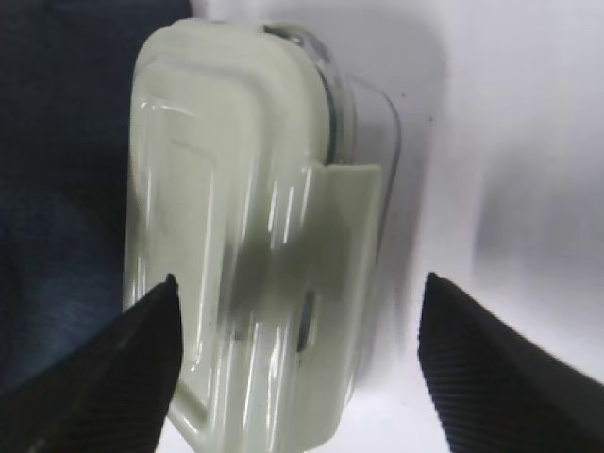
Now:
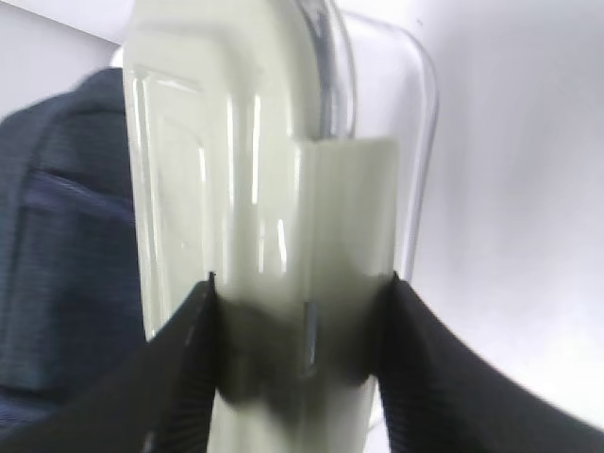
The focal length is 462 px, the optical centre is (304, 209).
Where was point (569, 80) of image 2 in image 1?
out of view
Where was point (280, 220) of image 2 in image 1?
moved
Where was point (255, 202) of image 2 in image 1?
moved
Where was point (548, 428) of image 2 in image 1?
on the gripper
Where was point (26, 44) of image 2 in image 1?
out of view
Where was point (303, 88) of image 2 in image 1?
moved
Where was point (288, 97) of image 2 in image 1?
moved
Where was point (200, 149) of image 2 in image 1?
moved
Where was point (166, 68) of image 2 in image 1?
moved
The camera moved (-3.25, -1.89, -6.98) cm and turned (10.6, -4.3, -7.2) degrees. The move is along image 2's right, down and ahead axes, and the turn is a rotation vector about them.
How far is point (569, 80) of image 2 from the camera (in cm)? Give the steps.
In image 1: out of view, so can't triangulate
Estimated depth ~ 20.1 cm
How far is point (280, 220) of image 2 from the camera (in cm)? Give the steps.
In image 1: it moved, so can't triangulate
Estimated depth ~ 9.9 cm
